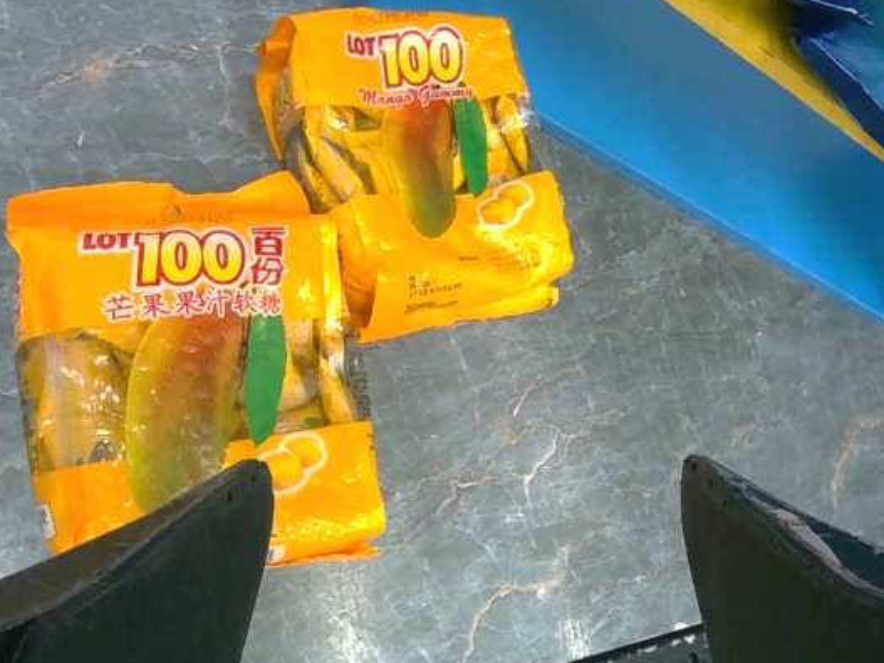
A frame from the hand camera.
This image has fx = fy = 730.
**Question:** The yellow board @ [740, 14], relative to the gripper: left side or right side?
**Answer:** right

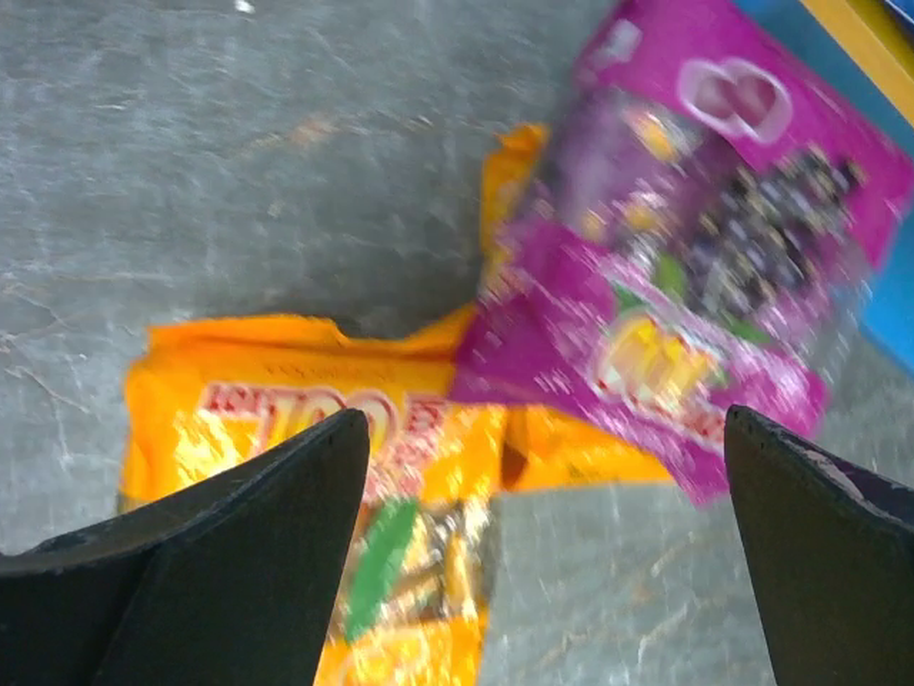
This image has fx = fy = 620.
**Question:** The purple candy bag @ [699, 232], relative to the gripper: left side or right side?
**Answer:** right

